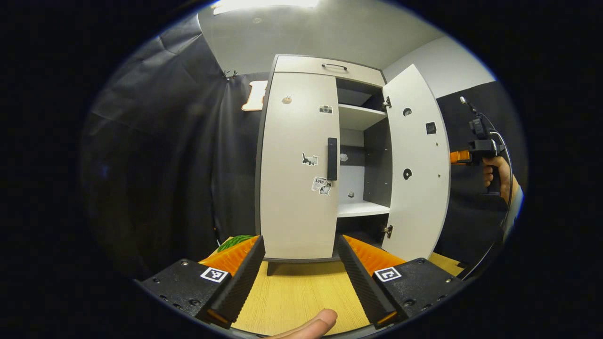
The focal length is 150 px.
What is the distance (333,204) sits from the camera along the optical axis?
18.32 inches

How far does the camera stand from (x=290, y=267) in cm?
58.8

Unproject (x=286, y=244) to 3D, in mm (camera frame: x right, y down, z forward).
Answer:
(-49, 284, 460)

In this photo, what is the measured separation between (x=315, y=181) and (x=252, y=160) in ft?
1.76

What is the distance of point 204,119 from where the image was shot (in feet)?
2.23

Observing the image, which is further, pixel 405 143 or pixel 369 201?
pixel 369 201

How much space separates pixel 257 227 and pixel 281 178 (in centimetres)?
20.1

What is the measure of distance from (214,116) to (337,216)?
93.6cm

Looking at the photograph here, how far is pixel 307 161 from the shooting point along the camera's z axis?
455 mm

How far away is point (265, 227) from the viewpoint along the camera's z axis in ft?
1.47

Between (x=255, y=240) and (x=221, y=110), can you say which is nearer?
(x=255, y=240)

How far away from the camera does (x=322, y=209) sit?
0.46 m

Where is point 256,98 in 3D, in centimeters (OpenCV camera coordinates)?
(-28.8, -53.7, 83.3)

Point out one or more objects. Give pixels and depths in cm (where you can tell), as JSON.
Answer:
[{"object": "pale shoe cabinet", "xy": [301, 80], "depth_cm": 46.8}, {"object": "wooden table", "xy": [297, 297]}, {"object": "shelves", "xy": [360, 209], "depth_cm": 53.5}, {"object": "dark vertical handle", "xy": [332, 158], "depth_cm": 42.9}]

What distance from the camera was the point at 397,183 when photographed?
0.47m

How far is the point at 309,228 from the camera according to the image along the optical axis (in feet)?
1.52

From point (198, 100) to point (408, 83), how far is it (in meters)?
0.93

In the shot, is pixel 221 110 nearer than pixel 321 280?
No
